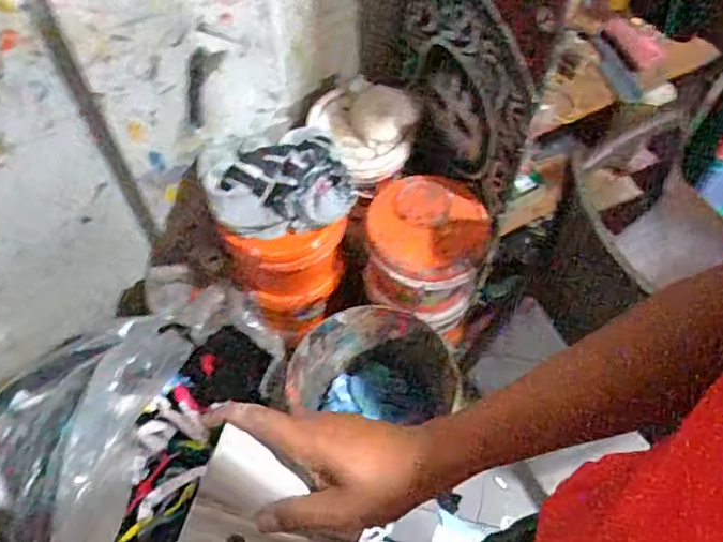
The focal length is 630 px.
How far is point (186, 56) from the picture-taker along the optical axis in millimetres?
1023

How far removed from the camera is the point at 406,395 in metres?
1.403

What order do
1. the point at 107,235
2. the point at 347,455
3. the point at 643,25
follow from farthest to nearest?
1. the point at 107,235
2. the point at 643,25
3. the point at 347,455

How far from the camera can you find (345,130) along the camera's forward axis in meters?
1.147

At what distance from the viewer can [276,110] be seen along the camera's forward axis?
3.846 ft

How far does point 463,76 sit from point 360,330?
0.503 metres

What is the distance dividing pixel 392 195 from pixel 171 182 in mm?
417

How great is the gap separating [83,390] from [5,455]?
0.156 m

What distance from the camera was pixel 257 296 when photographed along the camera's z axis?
1.247 metres

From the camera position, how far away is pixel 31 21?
0.886 m

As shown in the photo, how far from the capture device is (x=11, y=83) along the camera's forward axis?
0.945 metres

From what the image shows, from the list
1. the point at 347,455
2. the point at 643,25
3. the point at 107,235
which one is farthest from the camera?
the point at 107,235

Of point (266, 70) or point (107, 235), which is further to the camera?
point (107, 235)

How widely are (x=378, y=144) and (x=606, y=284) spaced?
2.017 feet

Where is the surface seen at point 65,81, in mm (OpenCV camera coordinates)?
(-443, -284, 975)

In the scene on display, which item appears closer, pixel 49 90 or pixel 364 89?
pixel 49 90

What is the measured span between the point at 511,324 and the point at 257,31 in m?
0.816

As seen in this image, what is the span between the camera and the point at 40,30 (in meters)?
0.900

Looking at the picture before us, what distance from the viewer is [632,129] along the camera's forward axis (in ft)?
3.774

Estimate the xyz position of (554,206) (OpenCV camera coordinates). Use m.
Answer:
(0.397, -0.133, 1.275)

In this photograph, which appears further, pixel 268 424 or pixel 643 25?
pixel 643 25

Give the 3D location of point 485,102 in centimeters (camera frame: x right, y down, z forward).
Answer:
(21.5, -29.1, 107.6)

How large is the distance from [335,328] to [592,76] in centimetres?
64.4
